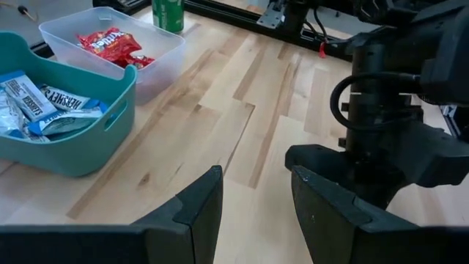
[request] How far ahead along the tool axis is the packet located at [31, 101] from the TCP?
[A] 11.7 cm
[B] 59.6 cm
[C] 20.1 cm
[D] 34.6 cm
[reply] C
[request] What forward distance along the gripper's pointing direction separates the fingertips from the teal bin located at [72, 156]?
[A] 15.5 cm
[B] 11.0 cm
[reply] B
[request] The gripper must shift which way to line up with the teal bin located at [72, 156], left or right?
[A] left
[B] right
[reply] A
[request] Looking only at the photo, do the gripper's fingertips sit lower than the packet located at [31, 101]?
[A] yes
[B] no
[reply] A
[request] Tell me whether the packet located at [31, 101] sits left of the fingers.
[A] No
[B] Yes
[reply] B
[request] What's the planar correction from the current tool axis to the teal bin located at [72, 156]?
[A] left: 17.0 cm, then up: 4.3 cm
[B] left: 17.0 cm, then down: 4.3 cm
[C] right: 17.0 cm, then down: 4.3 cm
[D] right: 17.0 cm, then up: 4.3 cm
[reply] B
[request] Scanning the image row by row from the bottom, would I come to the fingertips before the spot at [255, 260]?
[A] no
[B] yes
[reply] A
